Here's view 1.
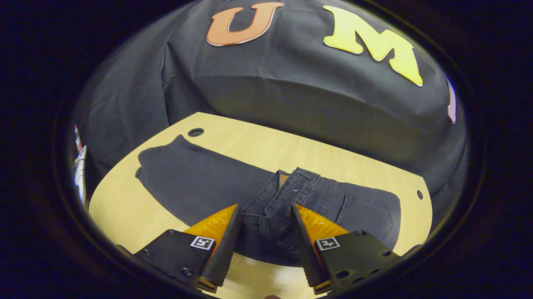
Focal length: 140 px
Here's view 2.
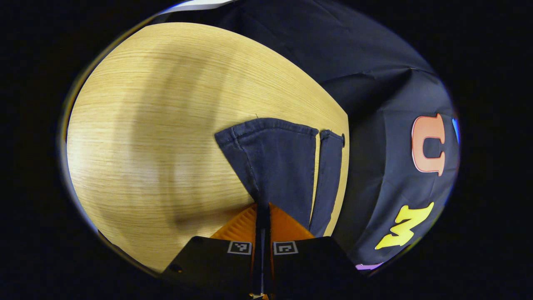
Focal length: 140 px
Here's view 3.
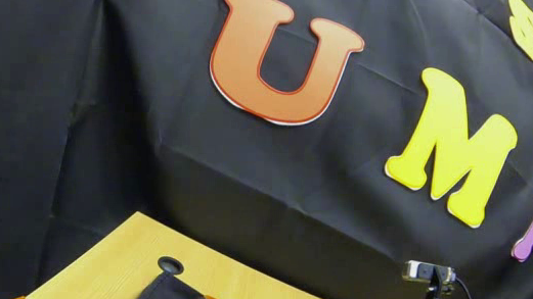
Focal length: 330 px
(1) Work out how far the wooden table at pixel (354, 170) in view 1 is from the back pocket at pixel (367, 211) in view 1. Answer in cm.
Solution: approximately 18.2 centimeters
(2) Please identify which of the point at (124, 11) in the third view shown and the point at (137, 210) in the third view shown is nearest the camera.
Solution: the point at (124, 11) in the third view shown
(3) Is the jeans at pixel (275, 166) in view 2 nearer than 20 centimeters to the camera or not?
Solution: yep
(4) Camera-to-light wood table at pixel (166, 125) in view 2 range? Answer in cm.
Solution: approximately 8.2 centimeters
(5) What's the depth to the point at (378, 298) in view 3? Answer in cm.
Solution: approximately 71.9 centimeters
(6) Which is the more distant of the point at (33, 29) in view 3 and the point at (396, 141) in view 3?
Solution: the point at (396, 141) in view 3
